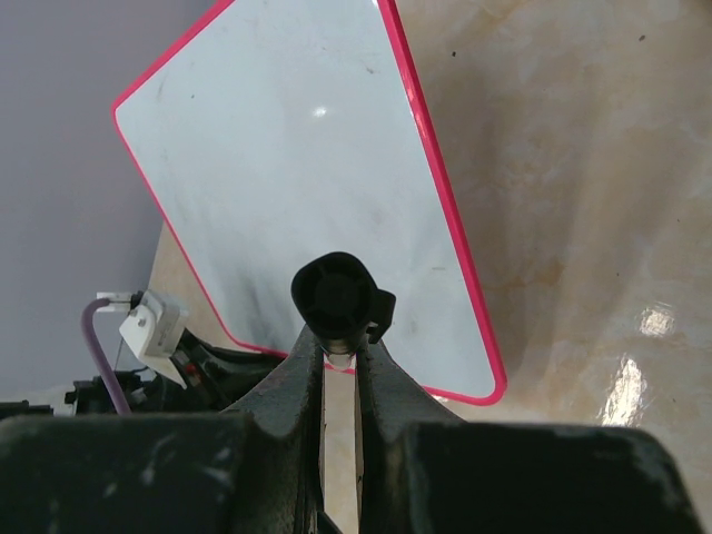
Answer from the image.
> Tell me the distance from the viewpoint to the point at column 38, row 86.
The point at column 38, row 86 sits about 64.9 centimeters away.
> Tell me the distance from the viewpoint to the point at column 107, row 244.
The point at column 107, row 244 sits about 78.2 centimeters away.
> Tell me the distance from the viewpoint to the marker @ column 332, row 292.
The marker @ column 332, row 292 sits about 8.4 centimeters away.
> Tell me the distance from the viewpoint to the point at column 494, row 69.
The point at column 494, row 69 sits about 32.9 centimeters away.
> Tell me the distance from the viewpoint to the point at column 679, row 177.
The point at column 679, row 177 sits about 23.8 centimeters away.
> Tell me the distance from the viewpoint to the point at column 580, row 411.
The point at column 580, row 411 sits about 26.0 centimeters away.
